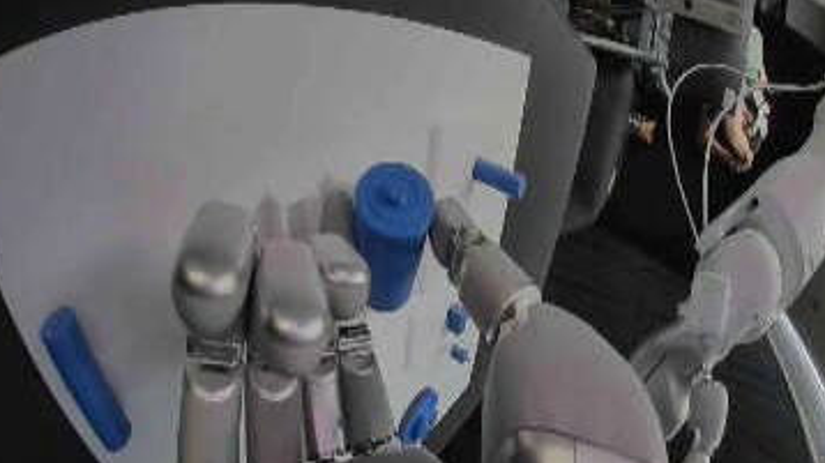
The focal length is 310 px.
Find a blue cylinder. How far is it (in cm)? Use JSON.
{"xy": [395, 203], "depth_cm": 14.0}
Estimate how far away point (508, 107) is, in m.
0.26
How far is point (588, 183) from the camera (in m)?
1.19
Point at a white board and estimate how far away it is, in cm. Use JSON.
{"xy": [176, 104], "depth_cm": 8.5}
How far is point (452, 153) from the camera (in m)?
0.22
